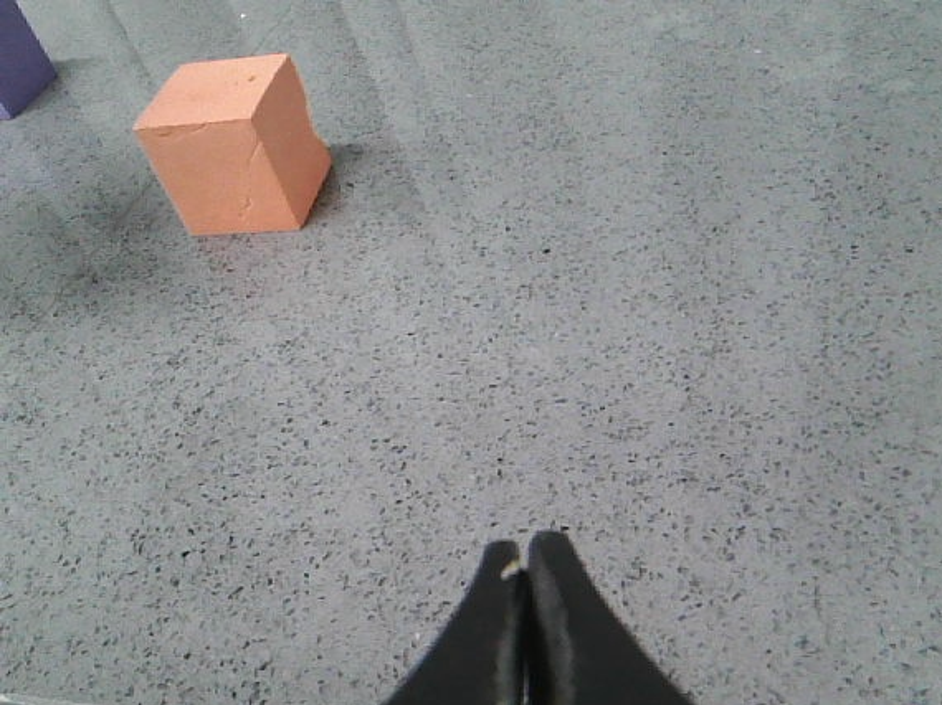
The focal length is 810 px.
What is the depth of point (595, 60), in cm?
48.2
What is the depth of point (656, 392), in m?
0.300
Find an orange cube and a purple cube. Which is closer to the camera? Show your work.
Orange cube: at (240, 160), depth ≈ 38.2 cm
Purple cube: at (27, 70), depth ≈ 55.6 cm
Depths: 38.2 < 55.6
Answer: orange cube
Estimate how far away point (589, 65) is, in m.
0.478
